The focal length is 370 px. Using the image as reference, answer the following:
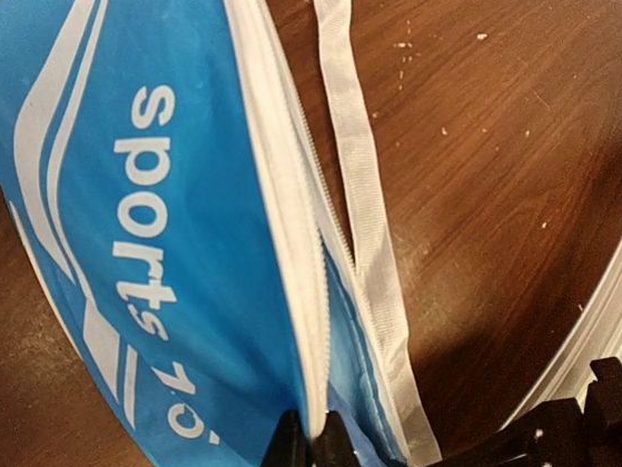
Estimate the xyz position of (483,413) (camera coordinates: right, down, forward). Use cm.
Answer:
(9.7, 10.1, 17.9)

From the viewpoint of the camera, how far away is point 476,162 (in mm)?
182

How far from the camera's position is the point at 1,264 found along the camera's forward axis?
121mm

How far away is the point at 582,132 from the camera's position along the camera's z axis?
0.211m

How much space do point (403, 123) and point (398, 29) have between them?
0.055 meters

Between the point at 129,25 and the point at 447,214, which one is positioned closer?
the point at 129,25

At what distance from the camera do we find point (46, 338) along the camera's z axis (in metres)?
0.126

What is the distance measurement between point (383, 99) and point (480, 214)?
0.251 ft

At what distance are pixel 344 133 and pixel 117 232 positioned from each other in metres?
0.103

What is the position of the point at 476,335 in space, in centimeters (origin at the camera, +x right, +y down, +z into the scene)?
(8.7, 5.3, 17.8)

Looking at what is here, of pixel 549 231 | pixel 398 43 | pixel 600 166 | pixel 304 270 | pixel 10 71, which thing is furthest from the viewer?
pixel 600 166

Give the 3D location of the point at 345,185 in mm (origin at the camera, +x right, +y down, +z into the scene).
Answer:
(15, -21, 161)

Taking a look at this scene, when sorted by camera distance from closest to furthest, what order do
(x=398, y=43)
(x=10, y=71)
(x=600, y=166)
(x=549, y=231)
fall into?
(x=10, y=71), (x=398, y=43), (x=549, y=231), (x=600, y=166)

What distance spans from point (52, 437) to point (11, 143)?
128 mm

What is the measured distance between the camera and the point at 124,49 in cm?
11.4

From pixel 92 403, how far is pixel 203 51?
0.476 ft

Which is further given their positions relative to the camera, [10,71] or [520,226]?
[520,226]

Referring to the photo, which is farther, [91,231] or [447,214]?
[447,214]

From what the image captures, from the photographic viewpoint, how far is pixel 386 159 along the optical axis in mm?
167

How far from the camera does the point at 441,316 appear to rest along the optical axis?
172 millimetres

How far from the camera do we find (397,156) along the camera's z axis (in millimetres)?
169

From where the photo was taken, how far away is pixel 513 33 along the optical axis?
197 millimetres

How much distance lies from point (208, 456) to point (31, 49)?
183mm
